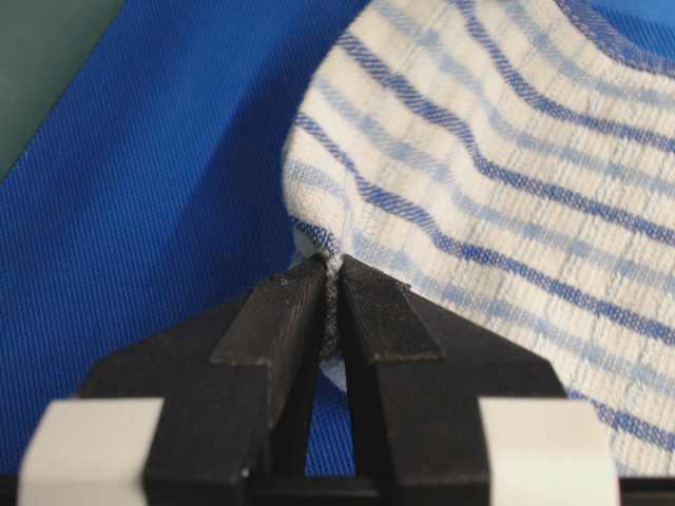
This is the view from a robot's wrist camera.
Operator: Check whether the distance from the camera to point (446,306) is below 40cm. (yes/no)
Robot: yes
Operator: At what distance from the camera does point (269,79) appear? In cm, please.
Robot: approx. 21.2cm
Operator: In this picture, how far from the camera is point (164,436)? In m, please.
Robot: approx. 0.073m
